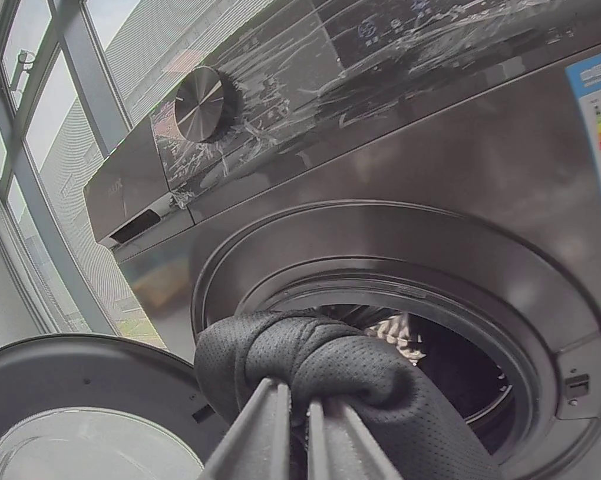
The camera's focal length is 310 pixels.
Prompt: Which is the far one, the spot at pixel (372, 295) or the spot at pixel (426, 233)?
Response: the spot at pixel (372, 295)

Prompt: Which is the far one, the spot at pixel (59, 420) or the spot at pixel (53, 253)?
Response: the spot at pixel (53, 253)

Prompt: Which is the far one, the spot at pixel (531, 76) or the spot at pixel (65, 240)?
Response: the spot at pixel (65, 240)

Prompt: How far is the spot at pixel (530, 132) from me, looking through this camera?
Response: 142 millimetres

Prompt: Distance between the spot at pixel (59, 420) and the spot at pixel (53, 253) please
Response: 2436 millimetres

